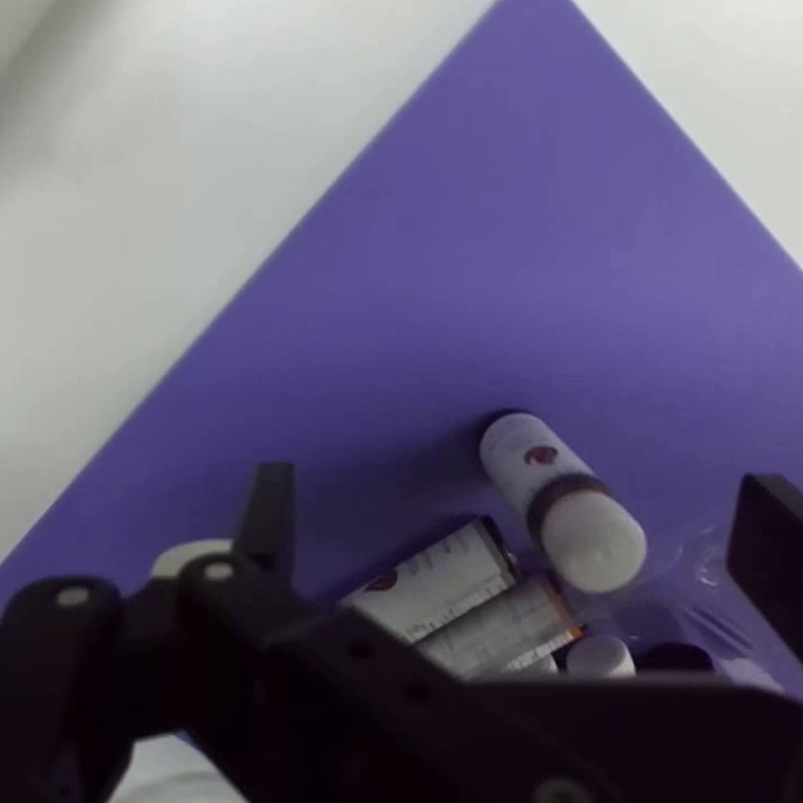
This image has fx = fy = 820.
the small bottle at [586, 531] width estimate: 2.2 cm.
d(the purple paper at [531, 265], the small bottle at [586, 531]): 9.1 cm.
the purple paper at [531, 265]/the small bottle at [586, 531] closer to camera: The small bottle.
